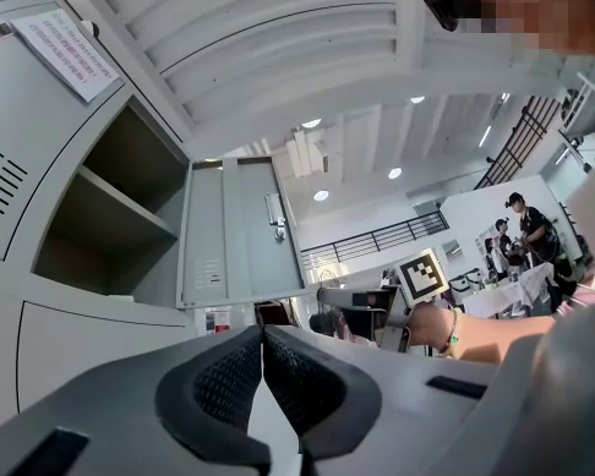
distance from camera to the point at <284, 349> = 9.0 cm
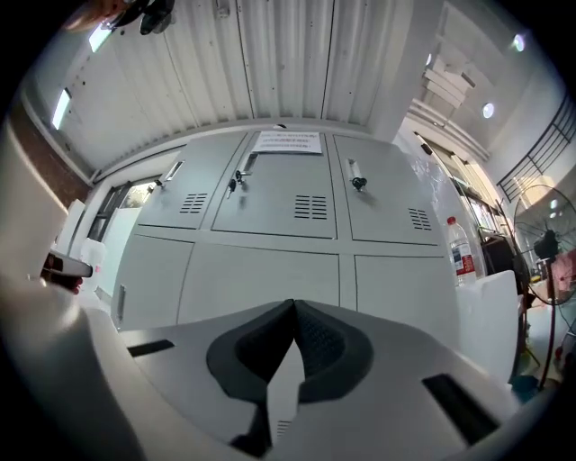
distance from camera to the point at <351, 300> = 20.7 cm
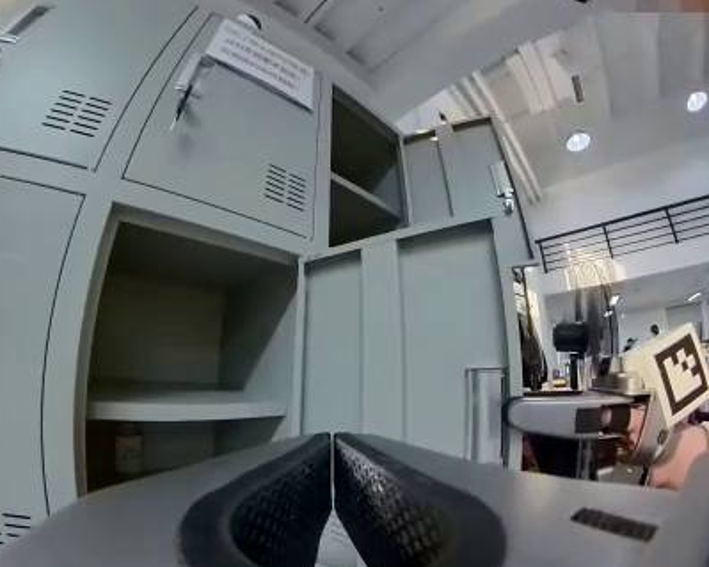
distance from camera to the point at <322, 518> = 8.3 cm
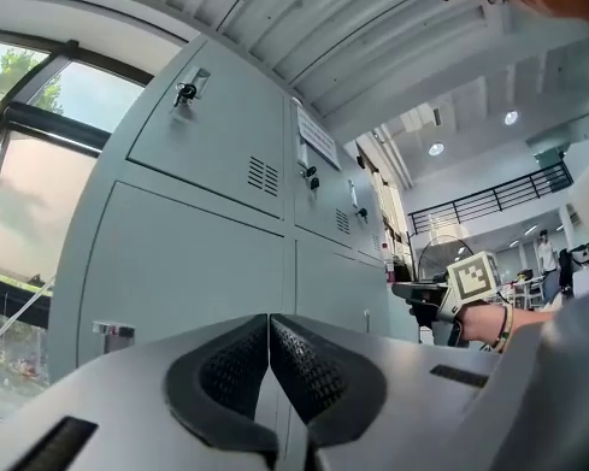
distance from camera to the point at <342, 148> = 70.9 cm
